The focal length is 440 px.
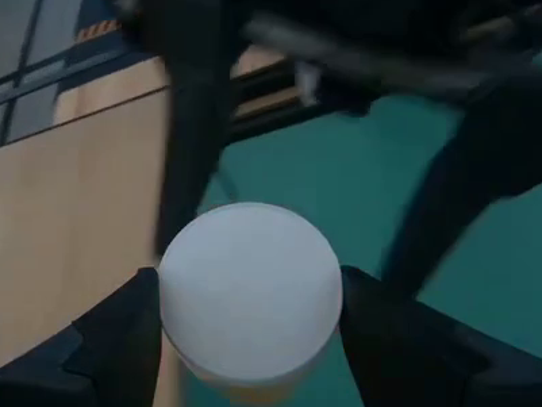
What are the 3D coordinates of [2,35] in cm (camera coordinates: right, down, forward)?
(-158.9, -99.6, 240.9)

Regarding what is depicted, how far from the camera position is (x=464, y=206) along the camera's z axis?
0.117m

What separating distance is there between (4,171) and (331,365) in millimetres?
249

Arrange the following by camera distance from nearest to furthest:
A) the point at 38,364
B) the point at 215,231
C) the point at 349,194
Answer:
the point at 38,364 < the point at 215,231 < the point at 349,194

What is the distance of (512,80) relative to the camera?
0.367 ft

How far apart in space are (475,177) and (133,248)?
14.8 cm

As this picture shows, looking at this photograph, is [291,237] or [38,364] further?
[291,237]

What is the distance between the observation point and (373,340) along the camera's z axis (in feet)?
0.285

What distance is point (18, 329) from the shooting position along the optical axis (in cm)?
19.4

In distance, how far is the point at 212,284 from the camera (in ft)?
0.327

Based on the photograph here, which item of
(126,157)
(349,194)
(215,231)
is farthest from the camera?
(349,194)

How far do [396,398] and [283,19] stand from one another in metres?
0.108

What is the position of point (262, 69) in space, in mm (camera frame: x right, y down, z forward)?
(-10, -131, 435)

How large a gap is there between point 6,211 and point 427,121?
0.317 m

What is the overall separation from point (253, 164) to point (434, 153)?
14.6 cm

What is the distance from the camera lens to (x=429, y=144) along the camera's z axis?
0.359 meters

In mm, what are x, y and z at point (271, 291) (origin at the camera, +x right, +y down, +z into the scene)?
(0, 20, 99)

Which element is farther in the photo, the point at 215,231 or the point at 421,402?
the point at 215,231

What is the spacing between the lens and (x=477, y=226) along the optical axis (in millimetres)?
317

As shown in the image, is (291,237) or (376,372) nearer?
(376,372)

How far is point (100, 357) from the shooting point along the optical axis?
0.200ft

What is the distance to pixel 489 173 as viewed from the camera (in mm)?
117
